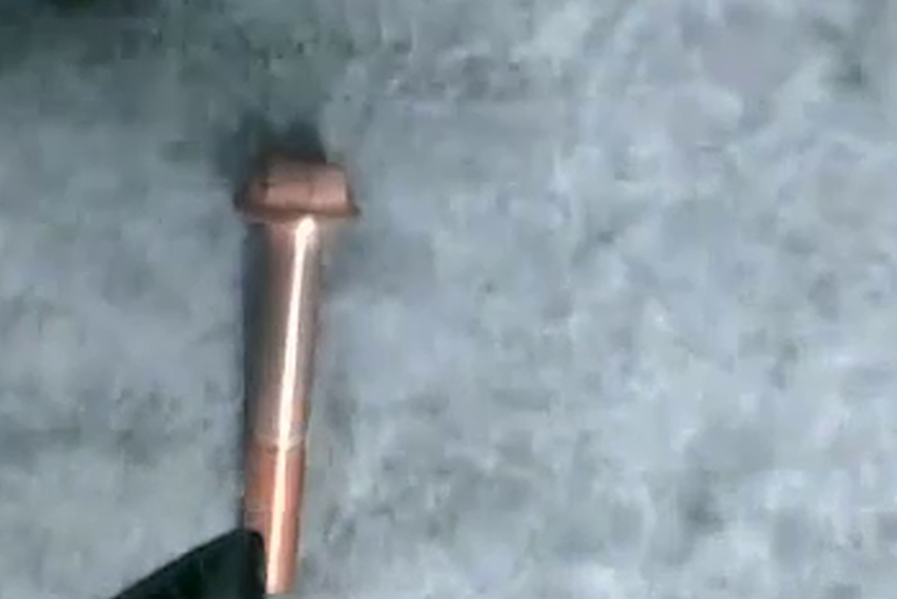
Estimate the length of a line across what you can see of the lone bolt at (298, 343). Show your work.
Real size ≈ 7.1 cm
Opposite edges: (298, 158), (298, 564)
Apparent size = 564 - 158 = 406 px
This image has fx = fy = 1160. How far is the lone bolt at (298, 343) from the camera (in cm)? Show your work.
Depth = focal length · real size / apparent size = 1160 · 7.1 / 406 = 20.3 cm
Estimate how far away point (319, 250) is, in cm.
18.7
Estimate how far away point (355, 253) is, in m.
0.192
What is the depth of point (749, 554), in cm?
20.0
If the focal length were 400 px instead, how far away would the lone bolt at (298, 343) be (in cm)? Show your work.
Depth = focal length · real size / apparent size = 400 · 7.1 / 406 = 7.0 cm
